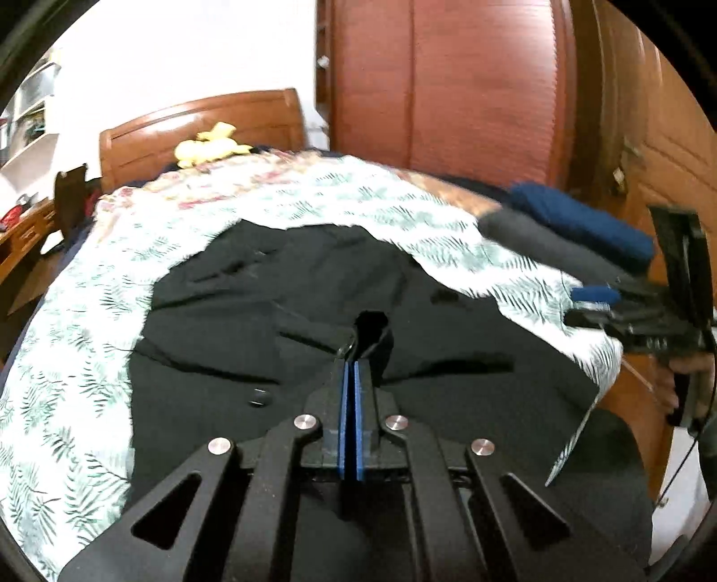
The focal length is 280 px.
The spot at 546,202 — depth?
44.1 cm

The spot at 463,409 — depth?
23.4 cm

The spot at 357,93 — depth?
120.6 cm

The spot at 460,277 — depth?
45.4 cm

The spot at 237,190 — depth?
97.0 cm

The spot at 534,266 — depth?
45.9 cm

